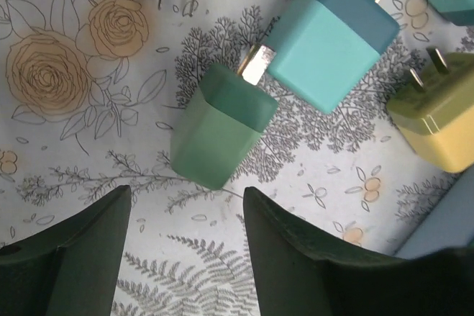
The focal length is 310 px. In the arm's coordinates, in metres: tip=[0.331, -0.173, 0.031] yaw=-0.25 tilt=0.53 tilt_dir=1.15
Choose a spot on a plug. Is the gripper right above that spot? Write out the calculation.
Plug: pixel (441, 106)
Where the gripper would land: (184, 173)
Offset right in the picture ≈ 0.115 m
Offset up in the picture ≈ 0.041 m
Picture right, in the arm's axes = (cos(yaw), sin(yaw)) = (cos(-0.25), sin(-0.25)) = (0.969, -0.247)
Picture up, in the arm's axes = (-sin(yaw), cos(yaw)) = (0.247, 0.969)
Move = offset right × picture right + offset up × picture up = 0.115 × (0.969, -0.247) + 0.041 × (0.247, 0.969) = (0.122, 0.011) m
Goal = tip + move = (0.331, -0.173) + (0.122, 0.011) = (0.453, -0.162) m
Distance to move = √(0.122² + 0.011²) = 0.122 m
Lined up (within 0.02 m)? 0.122 ≥ 0.02, so no
